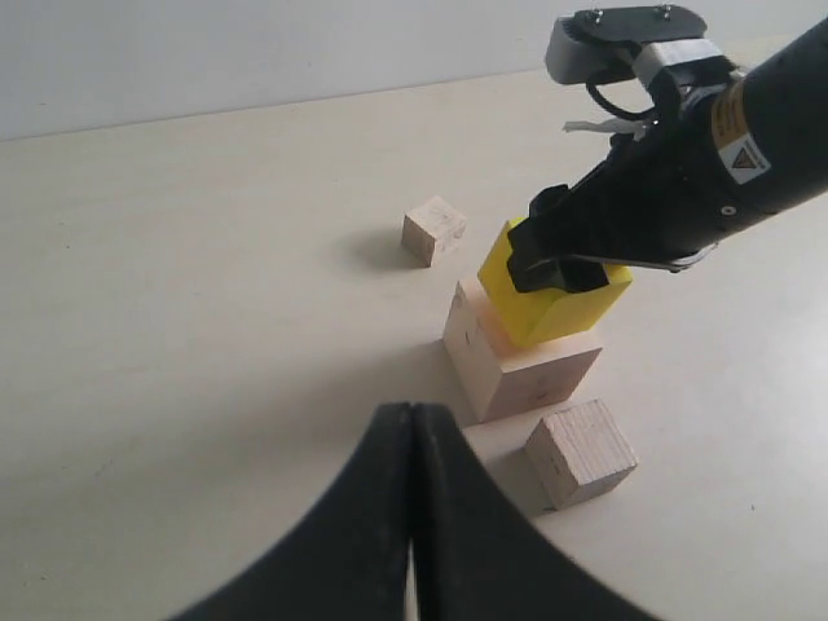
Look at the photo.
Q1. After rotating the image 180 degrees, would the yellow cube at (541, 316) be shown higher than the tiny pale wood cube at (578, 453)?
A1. no

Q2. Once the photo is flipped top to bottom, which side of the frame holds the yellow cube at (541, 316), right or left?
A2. right

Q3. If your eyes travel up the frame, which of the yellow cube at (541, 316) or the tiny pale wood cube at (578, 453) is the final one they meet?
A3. the yellow cube

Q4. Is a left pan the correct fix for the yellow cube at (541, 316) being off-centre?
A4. no

